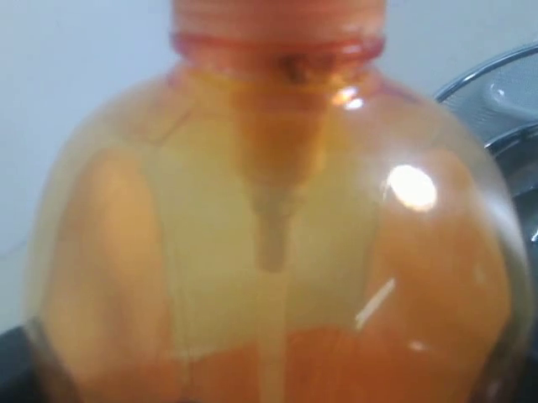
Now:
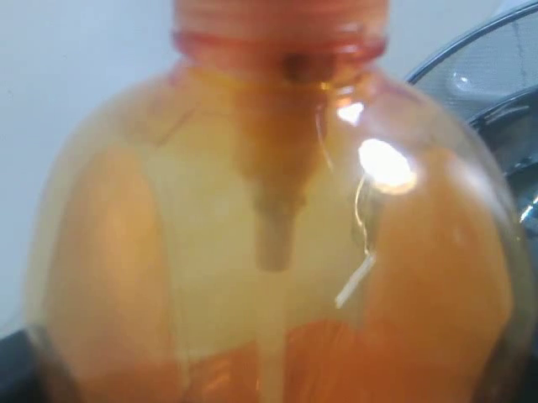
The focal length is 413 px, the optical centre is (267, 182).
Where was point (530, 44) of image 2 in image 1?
out of view
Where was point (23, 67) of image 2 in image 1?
[78, 14]
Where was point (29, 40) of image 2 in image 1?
out of view
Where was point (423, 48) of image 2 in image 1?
[463, 56]
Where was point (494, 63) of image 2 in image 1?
[535, 83]
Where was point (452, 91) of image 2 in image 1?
[491, 103]
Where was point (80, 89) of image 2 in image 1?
[127, 44]
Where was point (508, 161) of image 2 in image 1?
[534, 176]
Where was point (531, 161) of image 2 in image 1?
out of view
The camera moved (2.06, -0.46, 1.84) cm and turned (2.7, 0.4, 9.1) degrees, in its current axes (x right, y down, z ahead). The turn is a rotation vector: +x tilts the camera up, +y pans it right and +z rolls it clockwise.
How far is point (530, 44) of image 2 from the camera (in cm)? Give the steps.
Same point in image 1: out of view, so can't triangulate
Depth: about 23.6 cm
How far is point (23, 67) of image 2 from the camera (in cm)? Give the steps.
Same point in image 1: (78, 14)
Lens distortion: small
Without the rotation = (78, 14) rotated by (-2.7, -0.4, -9.1) degrees = (55, 67)
Parallax in x = 55 - 23 = 32 px
Pixels from centre = 55 - 267 = -212 px
Depth = (focal length * move right - pixels from centre * move ahead) / parallax = (413 * 2.06 - (-212) * 1.84) / 32 = (850.78 - (-390.08)) / 32 = 1240.86 / 32 = 38.8 cm
